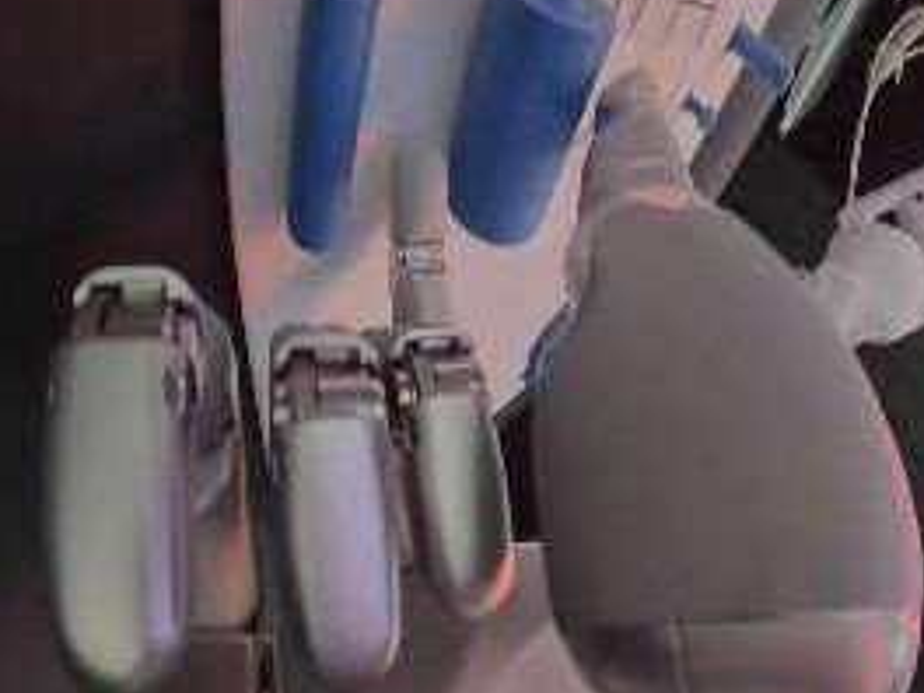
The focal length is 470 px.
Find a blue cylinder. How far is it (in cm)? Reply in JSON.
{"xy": [540, 50], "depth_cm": 10.5}
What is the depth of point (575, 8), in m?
0.108
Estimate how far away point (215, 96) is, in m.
0.082
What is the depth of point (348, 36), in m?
0.076
